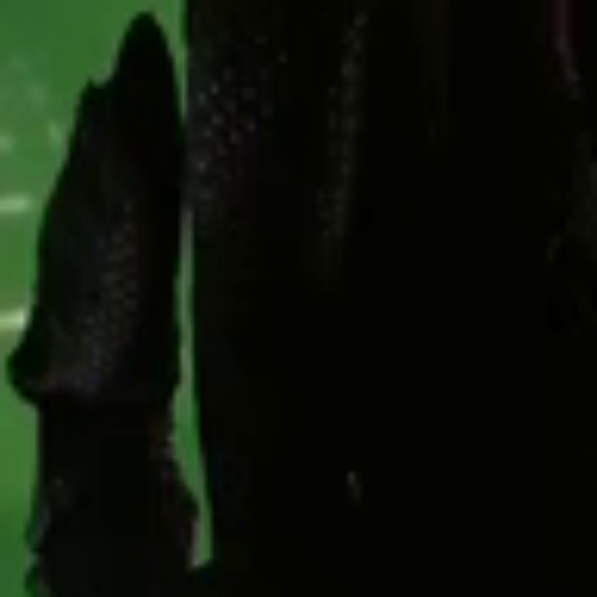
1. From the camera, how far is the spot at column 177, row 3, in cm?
That's 125.1 centimeters.
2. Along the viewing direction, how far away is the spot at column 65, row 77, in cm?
Around 117.7 centimeters.
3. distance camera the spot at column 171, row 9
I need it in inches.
Looks like 49.1 inches.
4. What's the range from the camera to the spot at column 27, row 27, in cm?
It's roughly 113.8 centimeters from the lens.
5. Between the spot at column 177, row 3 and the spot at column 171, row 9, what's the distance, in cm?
roughly 1.3 centimeters
